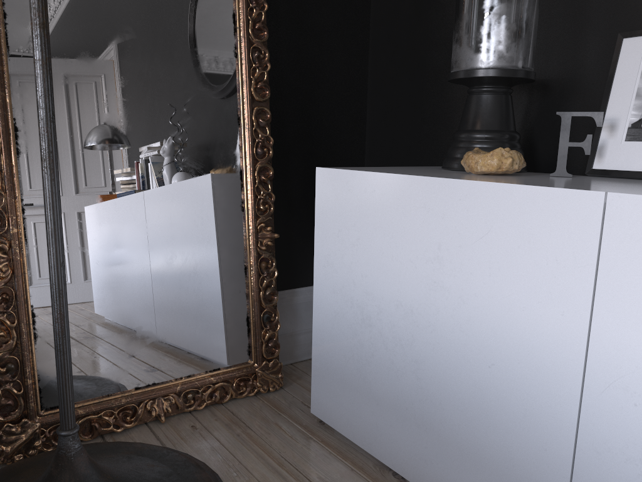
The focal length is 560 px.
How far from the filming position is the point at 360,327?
1650 mm

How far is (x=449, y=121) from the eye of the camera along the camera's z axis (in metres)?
2.14

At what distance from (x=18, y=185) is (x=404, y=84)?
1.50m

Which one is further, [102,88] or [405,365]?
[102,88]

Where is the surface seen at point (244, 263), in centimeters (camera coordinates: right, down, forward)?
(-29, 4, 208)

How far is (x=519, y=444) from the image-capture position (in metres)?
1.23

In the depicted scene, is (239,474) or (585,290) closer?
(585,290)

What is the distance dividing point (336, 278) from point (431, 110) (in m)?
0.89

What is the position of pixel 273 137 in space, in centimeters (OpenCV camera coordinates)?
(-19, -47, 226)

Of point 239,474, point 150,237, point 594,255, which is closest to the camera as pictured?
point 594,255

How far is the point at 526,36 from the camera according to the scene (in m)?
1.64

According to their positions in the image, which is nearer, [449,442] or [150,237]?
[449,442]

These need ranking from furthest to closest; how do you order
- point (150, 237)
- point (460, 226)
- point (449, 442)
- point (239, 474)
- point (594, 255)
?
point (150, 237) → point (239, 474) → point (449, 442) → point (460, 226) → point (594, 255)

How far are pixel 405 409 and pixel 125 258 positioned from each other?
3.31ft

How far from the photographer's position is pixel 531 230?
3.79 ft

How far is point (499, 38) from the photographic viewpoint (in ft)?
5.33

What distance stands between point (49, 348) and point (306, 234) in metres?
1.12

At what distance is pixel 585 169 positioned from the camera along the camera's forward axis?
1723 mm

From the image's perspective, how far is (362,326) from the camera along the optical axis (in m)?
1.64

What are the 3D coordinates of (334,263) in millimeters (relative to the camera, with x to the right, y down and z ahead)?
(42, 35, 1725)

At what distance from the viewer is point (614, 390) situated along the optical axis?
105 cm

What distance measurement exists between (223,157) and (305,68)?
1.92 ft

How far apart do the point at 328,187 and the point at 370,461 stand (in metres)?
0.85
